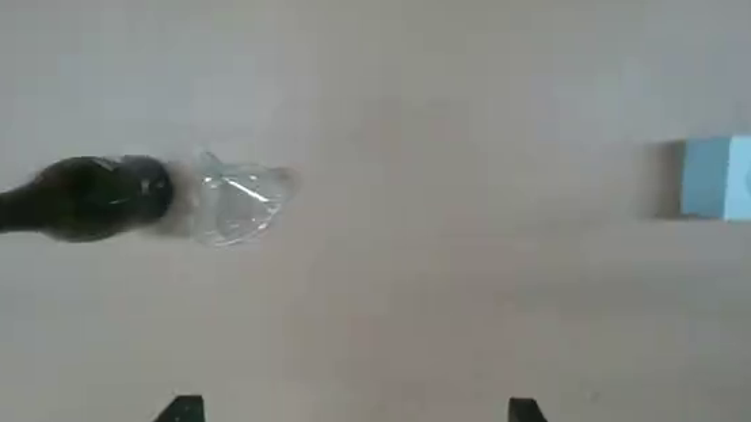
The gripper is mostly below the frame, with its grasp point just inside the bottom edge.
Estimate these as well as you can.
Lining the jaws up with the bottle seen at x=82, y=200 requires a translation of 27.8 cm left and 4.2 cm up.
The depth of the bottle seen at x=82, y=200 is 48.0 cm.
